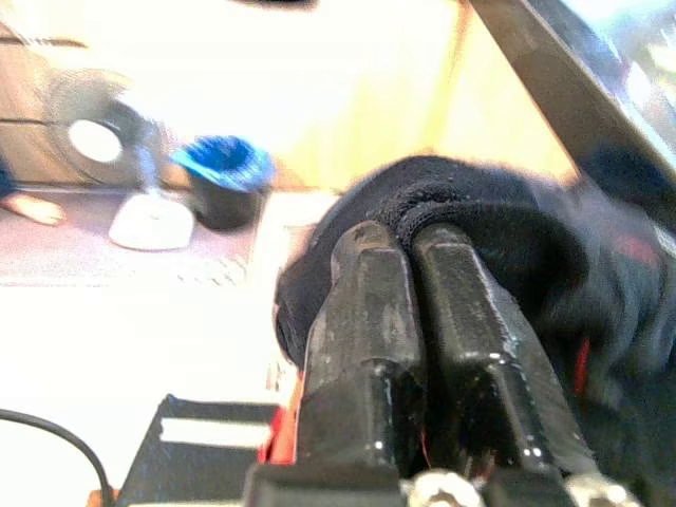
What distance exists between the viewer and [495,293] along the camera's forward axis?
2.59 inches

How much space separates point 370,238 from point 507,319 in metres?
0.028

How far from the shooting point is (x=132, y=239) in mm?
1222

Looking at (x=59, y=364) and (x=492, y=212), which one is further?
(x=59, y=364)

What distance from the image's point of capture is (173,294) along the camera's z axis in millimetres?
1113

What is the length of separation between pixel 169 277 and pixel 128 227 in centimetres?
23.6

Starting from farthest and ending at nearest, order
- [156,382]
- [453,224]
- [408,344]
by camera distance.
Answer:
[156,382]
[453,224]
[408,344]

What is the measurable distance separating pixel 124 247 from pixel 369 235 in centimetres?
128.1

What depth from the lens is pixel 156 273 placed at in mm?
1154

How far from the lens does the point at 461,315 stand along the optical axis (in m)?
0.061

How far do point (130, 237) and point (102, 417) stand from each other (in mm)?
521

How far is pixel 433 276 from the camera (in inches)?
2.73

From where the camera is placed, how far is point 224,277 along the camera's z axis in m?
1.158

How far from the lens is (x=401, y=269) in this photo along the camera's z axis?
0.226ft

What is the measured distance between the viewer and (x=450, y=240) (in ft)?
0.253

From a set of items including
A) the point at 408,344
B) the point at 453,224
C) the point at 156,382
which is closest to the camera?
the point at 408,344

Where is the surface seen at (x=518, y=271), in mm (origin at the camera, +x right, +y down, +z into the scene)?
(41, 5, 98)

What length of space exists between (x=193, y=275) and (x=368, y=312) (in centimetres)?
116.7

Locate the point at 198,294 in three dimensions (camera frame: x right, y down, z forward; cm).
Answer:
(-36.5, 11.9, 111.7)

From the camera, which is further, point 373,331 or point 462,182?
point 462,182

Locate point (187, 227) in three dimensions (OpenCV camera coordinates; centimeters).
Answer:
(-44.7, -6.2, 126.9)

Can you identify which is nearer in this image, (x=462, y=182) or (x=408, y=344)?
(x=408, y=344)
